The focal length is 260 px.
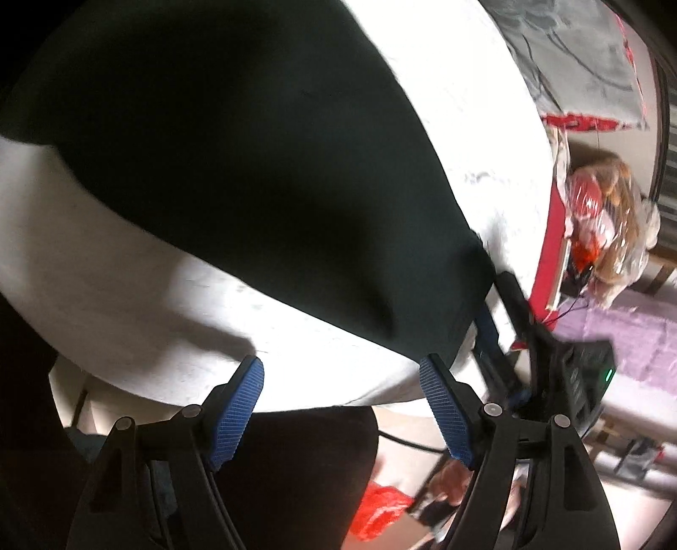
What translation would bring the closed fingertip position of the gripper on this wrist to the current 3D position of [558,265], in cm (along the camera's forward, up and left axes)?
(48.8, 10.7, -68.4)

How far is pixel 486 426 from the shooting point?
66 mm

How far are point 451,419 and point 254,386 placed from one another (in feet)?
0.279

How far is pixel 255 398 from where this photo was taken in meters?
0.113

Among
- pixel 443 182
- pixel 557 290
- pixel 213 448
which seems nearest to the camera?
pixel 213 448

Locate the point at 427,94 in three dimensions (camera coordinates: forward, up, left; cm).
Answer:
(11.3, 11.0, -4.9)

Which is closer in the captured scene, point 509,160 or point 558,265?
point 509,160

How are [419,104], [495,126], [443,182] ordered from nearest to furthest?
1. [419,104]
2. [443,182]
3. [495,126]

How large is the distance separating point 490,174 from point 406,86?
0.113m

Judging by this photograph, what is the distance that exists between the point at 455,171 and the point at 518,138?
7.71 inches

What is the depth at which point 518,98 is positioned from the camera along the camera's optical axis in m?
0.228

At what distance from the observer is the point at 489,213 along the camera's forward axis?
7.10 inches

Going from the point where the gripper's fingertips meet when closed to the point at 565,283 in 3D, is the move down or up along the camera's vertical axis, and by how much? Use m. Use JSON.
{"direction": "up", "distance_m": 0.053}

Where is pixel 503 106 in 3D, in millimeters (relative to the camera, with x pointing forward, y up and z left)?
(188, 194, -173)

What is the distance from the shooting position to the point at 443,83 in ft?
0.395

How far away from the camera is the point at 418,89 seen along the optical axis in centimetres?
10.8

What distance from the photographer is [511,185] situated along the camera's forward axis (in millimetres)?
208

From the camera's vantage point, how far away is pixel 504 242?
211mm

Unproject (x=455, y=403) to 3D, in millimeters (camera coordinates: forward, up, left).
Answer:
(79, -40, -39)

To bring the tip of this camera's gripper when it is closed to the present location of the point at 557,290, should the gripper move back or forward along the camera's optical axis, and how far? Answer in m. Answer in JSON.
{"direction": "forward", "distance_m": 0.481}

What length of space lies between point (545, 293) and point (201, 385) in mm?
865

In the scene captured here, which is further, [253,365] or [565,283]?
[565,283]

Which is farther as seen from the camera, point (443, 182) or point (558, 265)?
point (558, 265)

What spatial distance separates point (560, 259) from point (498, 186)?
69.6cm

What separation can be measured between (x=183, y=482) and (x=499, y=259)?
0.261m

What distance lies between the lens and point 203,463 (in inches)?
2.02

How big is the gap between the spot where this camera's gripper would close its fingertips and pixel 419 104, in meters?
0.141
